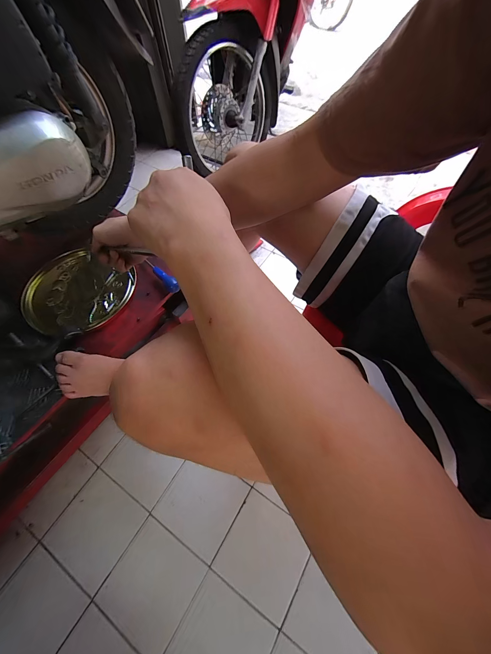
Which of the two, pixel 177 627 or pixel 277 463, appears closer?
pixel 277 463

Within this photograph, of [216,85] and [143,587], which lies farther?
[216,85]

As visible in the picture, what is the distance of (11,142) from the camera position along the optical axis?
366mm

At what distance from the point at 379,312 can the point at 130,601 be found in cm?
86.0

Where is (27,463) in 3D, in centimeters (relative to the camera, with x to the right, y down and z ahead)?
(-57.8, 36.3, 66.7)

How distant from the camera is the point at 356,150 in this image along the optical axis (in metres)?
0.248

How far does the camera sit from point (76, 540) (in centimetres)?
65.9

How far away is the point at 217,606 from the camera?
593 mm

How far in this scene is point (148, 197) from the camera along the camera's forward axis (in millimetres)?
209

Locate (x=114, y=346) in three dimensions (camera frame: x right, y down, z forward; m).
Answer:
(-0.287, 0.043, 0.551)

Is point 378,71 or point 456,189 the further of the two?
point 456,189

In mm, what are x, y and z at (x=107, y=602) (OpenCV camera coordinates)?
(-331, 661, 603)

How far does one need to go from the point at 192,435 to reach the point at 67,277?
2.231 ft

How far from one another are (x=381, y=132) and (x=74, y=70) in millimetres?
545

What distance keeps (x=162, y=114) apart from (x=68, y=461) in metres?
1.589

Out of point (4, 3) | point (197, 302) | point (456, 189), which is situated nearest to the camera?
point (197, 302)

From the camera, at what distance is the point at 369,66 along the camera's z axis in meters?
0.211

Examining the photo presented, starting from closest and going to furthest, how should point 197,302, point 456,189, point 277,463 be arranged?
point 277,463 < point 197,302 < point 456,189

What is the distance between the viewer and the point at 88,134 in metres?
0.514

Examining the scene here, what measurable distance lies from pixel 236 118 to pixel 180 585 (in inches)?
62.74

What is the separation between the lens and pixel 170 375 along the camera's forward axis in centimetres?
15.9

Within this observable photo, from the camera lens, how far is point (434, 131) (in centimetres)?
20.6
